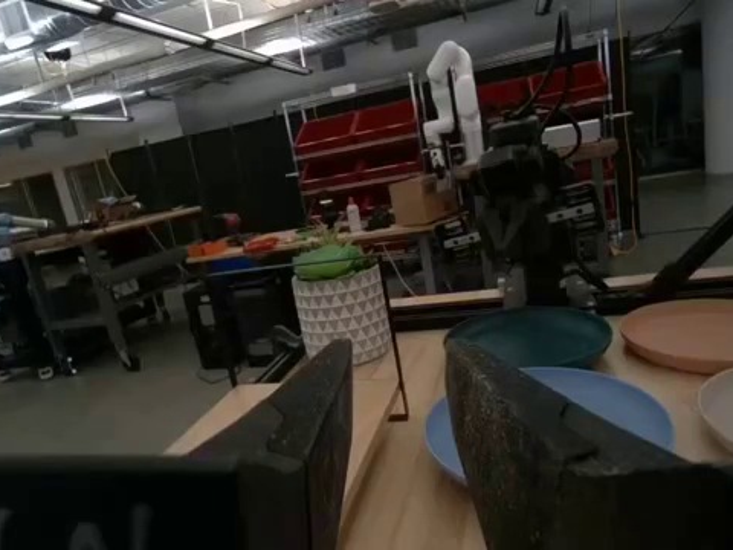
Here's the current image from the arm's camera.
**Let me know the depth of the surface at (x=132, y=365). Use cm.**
361cm

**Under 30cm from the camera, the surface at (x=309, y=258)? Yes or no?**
no

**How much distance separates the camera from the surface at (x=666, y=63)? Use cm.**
456cm

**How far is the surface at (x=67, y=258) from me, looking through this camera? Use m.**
3.87m

